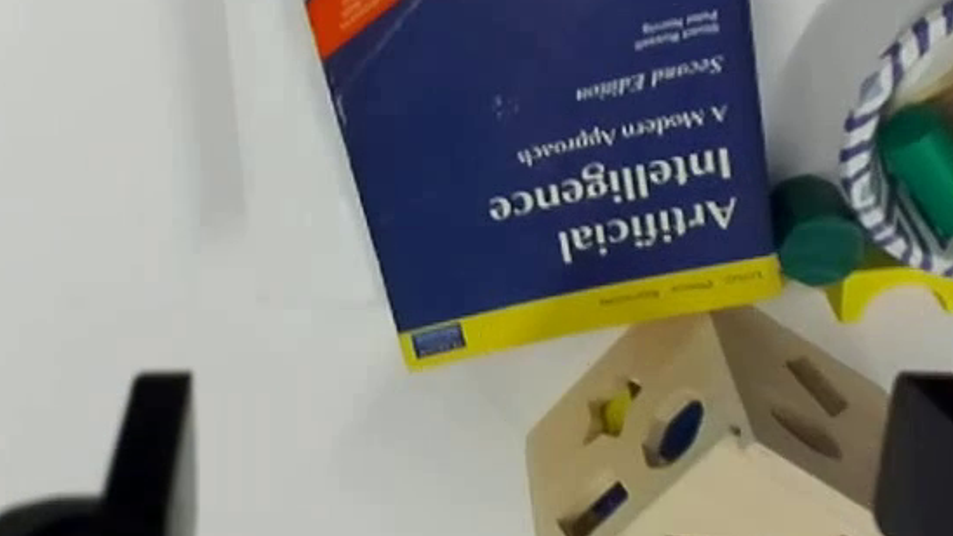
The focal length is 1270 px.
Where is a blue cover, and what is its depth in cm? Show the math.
Location: (541, 87)
Opposite edges: (337, 109), (748, 22)
Size in the image = sqrt((748 - 337)^2 + (109 - 22)^2) = 420 px
Real size: about 18.2 cm
Distance = focal length * real size / size in the image = 1270 * 18.2 / 420 = 55.0 cm
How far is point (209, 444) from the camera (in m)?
0.755
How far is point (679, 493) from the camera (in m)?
0.571
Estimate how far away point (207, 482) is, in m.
0.769
